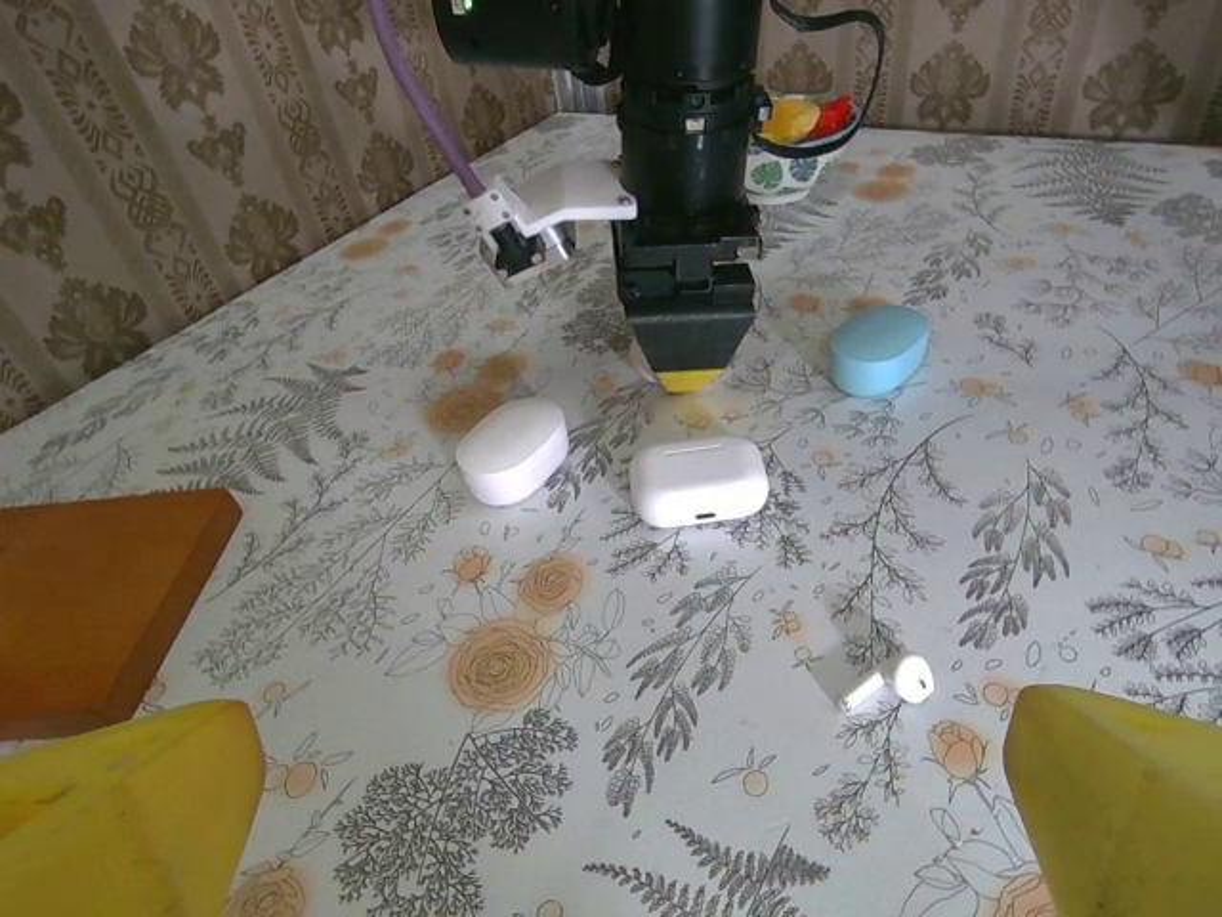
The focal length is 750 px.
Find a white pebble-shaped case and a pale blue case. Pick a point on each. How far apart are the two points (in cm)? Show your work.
White pebble-shaped case: at (512, 451), depth ≈ 34.1 cm
Pale blue case: at (879, 350), depth ≈ 36.6 cm
Gap in the image plane ≈ 18.4 cm
Depth gap = 36.6 − 34.1 = 2.5 cm
Straight-line distance = √(gap in the image plane² + depth gap²) = √(18.4² + 2.5²) = 18.6 cm
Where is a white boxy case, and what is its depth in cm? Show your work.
Location: (699, 484)
Edges: (630, 491), (767, 473)
Span in pixels = √((767 − 630)² + (491 − 473)²) = 138 px
Physical span ≈ 5.9 cm
Depth = focal length × physical span / span in pixels = 750 × 5.9 / 138 = 32.1 cm
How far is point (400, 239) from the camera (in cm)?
61.3
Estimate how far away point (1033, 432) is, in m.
0.342
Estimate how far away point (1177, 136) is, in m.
0.600
